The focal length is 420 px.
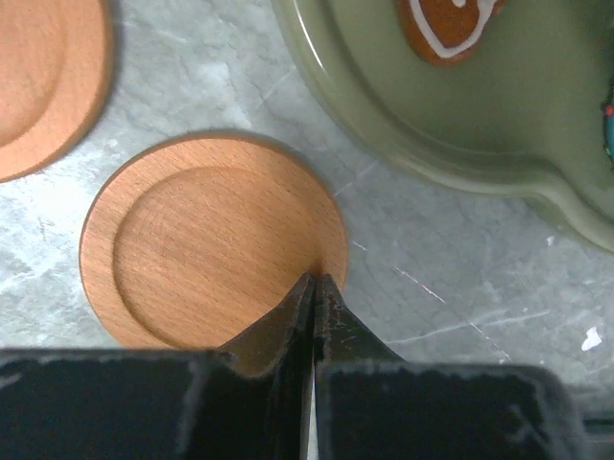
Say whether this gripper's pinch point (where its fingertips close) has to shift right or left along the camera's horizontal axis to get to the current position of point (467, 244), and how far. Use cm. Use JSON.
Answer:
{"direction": "right", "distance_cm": 6.2}

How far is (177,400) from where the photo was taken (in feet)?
0.108

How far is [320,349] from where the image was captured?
3.26 inches

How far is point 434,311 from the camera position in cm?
17.2

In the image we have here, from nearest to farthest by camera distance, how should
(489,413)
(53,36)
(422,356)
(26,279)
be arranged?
(489,413), (53,36), (26,279), (422,356)

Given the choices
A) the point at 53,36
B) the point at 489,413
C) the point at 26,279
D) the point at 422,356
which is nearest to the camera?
the point at 489,413

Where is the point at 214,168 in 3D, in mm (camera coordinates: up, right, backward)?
(20, -30, -135)

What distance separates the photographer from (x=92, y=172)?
13.7 cm

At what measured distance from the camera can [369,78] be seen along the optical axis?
13.1 cm

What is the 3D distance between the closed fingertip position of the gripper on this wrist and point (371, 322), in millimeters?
36

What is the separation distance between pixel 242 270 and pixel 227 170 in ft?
0.116

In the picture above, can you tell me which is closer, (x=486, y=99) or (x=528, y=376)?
(x=528, y=376)

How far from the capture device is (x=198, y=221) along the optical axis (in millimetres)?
139

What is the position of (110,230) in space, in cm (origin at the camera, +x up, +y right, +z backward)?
(0.0, -6.3, -13.6)

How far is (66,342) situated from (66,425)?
14.2cm

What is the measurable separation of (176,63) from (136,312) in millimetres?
84

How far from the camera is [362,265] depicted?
0.161 m

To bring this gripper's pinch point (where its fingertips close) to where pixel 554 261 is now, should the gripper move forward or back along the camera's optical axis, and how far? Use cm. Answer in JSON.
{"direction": "forward", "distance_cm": 2.4}

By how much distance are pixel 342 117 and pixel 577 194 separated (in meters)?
0.095

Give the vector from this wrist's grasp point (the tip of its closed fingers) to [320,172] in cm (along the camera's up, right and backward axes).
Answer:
(3.9, 0.1, 0.2)

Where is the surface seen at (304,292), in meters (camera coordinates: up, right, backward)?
(-0.018, -0.001, -0.121)

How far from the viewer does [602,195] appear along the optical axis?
0.505 ft

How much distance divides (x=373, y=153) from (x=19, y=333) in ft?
0.459

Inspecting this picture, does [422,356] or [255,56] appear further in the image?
[422,356]

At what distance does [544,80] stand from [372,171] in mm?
68

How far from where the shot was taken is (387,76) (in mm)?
132

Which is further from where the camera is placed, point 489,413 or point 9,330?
point 9,330
